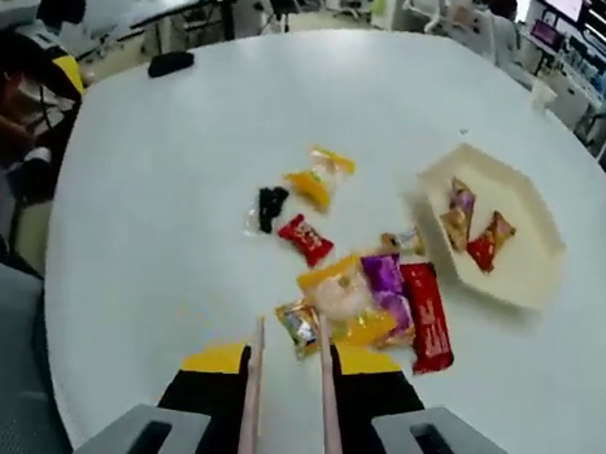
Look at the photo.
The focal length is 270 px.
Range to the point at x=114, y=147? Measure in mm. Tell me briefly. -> Seen from the camera, the point at x=114, y=147 lies at a depth of 305 mm.
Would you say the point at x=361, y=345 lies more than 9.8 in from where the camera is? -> nope
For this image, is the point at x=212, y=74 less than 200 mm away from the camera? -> nope
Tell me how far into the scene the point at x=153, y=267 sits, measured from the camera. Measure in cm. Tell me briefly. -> Measured from the camera, the point at x=153, y=267 is 21.8 cm away.
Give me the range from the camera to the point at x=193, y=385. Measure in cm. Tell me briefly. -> The point at x=193, y=385 has a depth from the camera of 6.7 cm.
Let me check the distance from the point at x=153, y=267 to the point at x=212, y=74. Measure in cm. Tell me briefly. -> The straight-line distance between the point at x=153, y=267 and the point at x=212, y=74 is 37.1 cm.
